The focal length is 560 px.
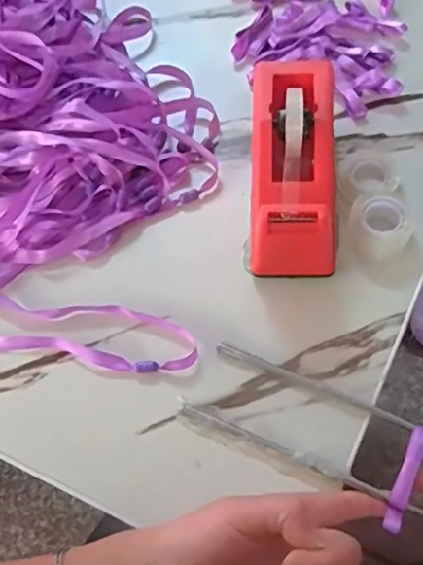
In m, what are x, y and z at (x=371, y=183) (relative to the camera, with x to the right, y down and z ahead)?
(0.128, -0.079, 0.440)

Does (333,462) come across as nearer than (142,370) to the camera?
Yes

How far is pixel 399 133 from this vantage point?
471mm

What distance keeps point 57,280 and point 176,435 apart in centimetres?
15.8

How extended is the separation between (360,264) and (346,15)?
10.28 inches

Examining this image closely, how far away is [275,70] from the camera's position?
420 millimetres

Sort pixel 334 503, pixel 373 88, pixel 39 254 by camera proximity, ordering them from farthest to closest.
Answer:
pixel 373 88, pixel 39 254, pixel 334 503

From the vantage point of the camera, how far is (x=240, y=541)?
0.28 meters

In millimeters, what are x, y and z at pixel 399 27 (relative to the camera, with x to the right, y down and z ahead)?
(172, -232, 515)

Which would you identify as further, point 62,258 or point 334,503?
point 62,258

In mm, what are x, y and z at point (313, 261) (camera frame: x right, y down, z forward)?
(71, -15, 382)

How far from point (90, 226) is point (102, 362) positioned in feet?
0.36

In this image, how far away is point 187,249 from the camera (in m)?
0.44

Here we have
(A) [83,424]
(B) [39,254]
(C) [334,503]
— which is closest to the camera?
(C) [334,503]

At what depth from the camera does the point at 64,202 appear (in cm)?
45.8

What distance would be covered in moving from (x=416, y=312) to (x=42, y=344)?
54.6 centimetres

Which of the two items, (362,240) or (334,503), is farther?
(362,240)

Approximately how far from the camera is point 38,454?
14.61 inches

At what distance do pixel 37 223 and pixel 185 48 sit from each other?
229 mm

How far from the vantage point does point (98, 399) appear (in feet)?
1.25

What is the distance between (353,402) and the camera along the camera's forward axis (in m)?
0.36

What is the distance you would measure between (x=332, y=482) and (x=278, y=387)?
73 millimetres

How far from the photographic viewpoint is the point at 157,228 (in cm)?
45.0
